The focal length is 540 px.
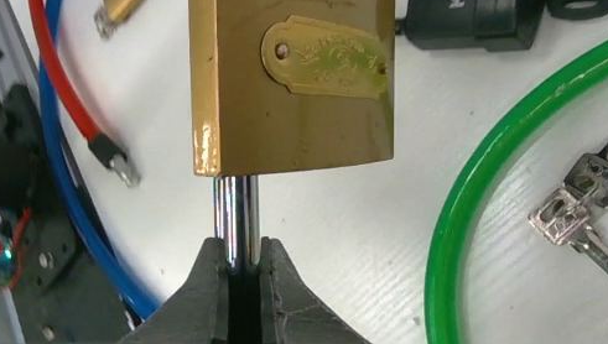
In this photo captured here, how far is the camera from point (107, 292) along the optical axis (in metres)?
0.35

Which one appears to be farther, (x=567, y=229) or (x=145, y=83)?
(x=145, y=83)

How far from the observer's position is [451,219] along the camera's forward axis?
224mm

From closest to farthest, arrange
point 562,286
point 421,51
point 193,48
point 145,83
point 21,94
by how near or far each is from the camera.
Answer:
point 193,48 < point 562,286 < point 421,51 < point 145,83 < point 21,94

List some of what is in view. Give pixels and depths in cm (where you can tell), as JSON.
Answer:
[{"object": "red cable", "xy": [50, 56]}, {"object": "brass padlock", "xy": [291, 51], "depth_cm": 11.4}, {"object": "blue cable", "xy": [56, 144]}, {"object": "steel shackle", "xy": [237, 206], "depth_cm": 11.2}]

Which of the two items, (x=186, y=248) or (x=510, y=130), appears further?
(x=186, y=248)

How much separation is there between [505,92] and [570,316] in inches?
3.58

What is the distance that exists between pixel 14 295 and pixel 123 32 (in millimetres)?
231

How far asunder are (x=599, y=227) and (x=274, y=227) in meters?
0.15

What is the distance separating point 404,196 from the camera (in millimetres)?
247

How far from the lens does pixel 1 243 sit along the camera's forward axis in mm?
430

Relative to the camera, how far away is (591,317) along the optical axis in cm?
19.9

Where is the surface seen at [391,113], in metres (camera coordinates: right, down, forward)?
(0.022, -0.015, 0.142)

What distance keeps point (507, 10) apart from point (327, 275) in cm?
13.9

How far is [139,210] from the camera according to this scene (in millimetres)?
351

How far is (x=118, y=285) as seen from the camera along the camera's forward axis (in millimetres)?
336

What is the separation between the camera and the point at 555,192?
20.9 cm

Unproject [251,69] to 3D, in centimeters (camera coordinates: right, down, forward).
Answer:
(-1.1, -2.0, 10.8)
